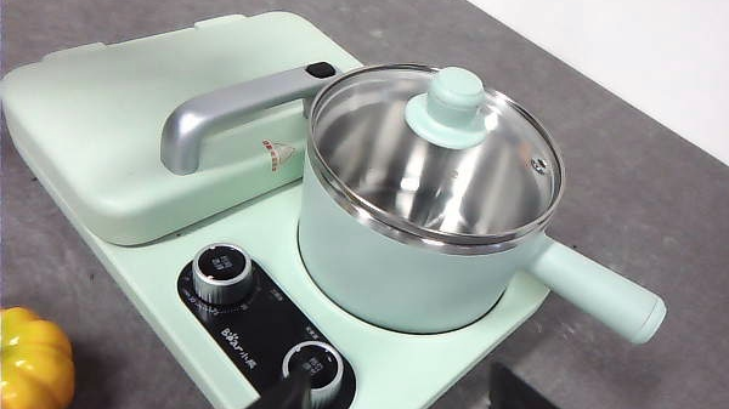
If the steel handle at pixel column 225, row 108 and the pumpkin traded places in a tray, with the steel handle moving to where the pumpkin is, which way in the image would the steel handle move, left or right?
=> Left
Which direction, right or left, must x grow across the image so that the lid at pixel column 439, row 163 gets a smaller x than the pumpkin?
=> Left
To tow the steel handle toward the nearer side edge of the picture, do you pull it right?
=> No
